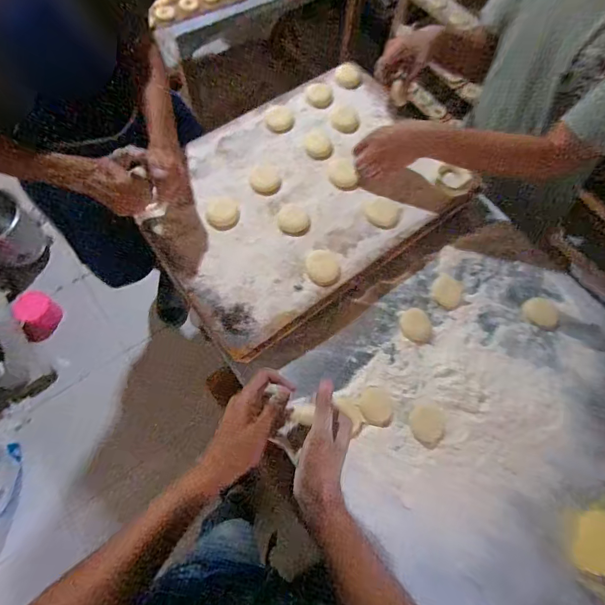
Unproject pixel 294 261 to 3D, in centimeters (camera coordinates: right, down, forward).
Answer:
(-1.3, -7.7, 71.2)

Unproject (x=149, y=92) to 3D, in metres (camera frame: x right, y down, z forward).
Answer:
(-0.274, -0.377, 0.681)

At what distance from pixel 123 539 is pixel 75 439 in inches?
58.50

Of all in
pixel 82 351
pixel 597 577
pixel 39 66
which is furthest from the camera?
pixel 82 351

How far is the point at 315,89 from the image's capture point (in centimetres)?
84.8

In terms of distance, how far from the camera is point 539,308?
2.491ft

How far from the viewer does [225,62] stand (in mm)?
1511

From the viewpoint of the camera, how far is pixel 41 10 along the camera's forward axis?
0.662 metres

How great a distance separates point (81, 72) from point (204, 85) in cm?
84.5

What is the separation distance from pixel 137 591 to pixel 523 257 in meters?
0.821

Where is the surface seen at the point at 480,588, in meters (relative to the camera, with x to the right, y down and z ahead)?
(0.262, 0.417, 0.594)

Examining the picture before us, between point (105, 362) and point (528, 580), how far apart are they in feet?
5.447

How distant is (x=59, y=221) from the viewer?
0.887m

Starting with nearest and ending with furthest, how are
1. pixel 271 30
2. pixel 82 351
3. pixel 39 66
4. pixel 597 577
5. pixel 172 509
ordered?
1. pixel 172 509
2. pixel 597 577
3. pixel 39 66
4. pixel 271 30
5. pixel 82 351

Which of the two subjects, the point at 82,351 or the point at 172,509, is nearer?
the point at 172,509

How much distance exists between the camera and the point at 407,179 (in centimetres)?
76.4

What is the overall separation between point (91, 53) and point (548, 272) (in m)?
1.022

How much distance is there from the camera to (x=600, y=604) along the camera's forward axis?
1.922 feet

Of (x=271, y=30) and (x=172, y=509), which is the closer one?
(x=172, y=509)

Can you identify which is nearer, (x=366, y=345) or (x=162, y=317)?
(x=366, y=345)

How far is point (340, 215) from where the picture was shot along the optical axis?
750 mm

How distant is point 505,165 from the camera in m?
0.781

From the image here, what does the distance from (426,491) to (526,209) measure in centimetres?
58.8
